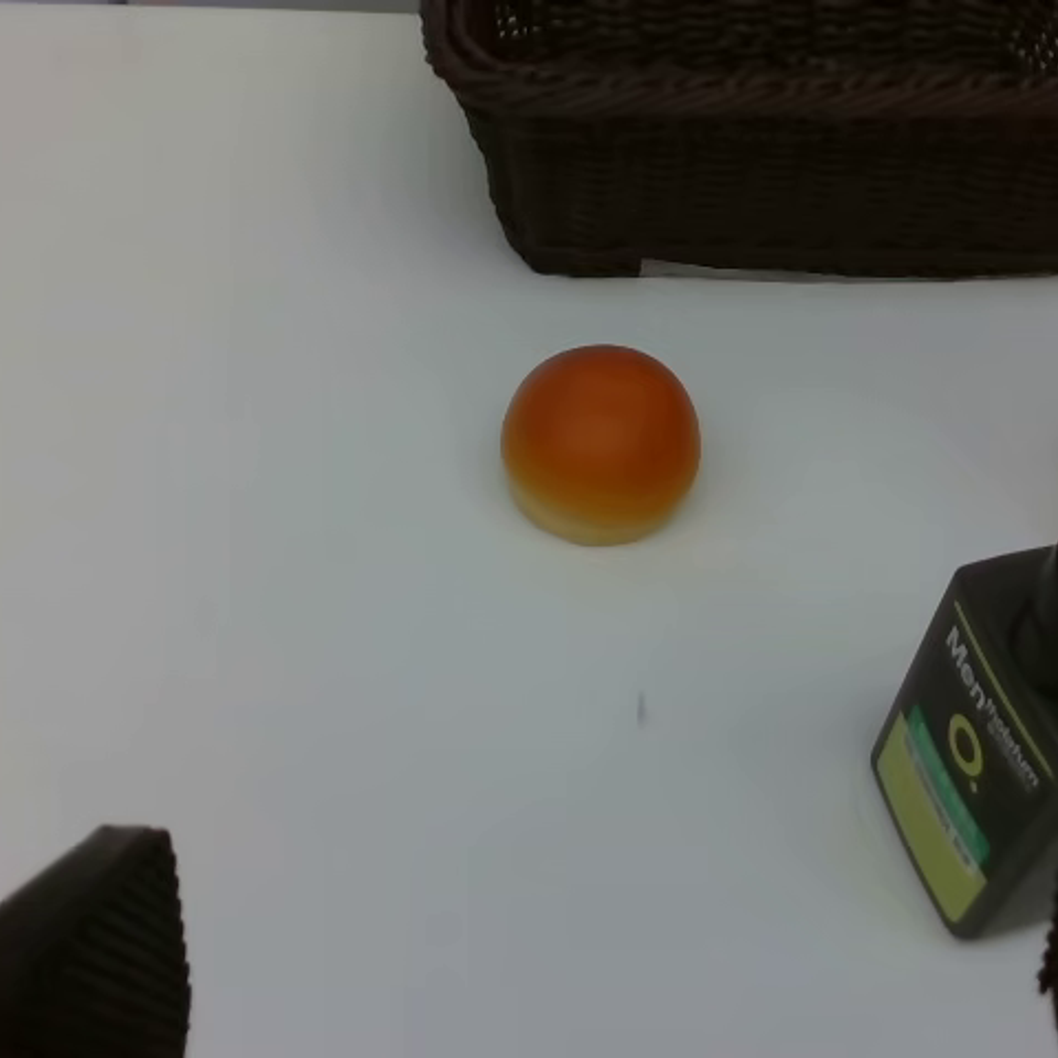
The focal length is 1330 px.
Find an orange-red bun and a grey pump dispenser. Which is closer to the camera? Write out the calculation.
Orange-red bun: at (602, 441), depth ≈ 42.1 cm
Grey pump dispenser: at (1041, 763), depth ≈ 30.6 cm
Comparison: 30.6 < 42.1
Closer: grey pump dispenser
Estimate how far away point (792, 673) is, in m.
0.42
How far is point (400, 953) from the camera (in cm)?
36.5
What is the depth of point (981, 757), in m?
0.33
